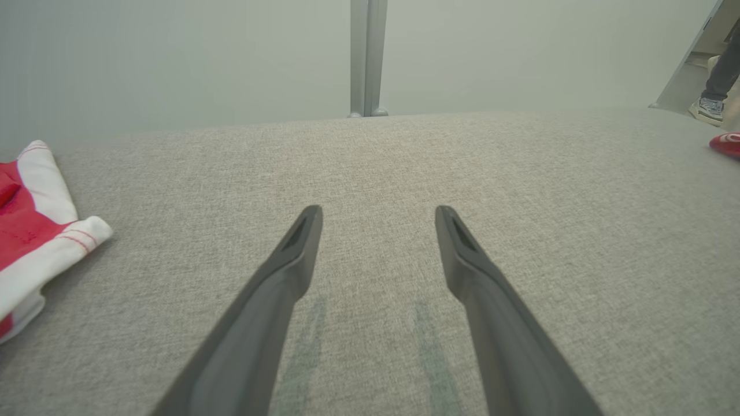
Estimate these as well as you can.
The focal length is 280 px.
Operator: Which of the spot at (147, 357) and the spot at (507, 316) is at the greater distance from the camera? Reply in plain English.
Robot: For the spot at (147, 357) versus the spot at (507, 316), the deeper object is the spot at (147, 357).
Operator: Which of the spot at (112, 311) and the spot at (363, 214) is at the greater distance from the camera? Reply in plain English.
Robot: For the spot at (112, 311) versus the spot at (363, 214), the deeper object is the spot at (363, 214).
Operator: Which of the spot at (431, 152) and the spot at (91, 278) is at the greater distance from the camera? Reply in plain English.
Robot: For the spot at (431, 152) versus the spot at (91, 278), the deeper object is the spot at (431, 152).
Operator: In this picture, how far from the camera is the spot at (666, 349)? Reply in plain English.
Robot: The camera is separated from the spot at (666, 349) by 12.2 cm.
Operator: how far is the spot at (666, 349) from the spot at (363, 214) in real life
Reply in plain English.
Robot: The distance separating the spot at (363, 214) and the spot at (666, 349) is roughly 16.5 cm.
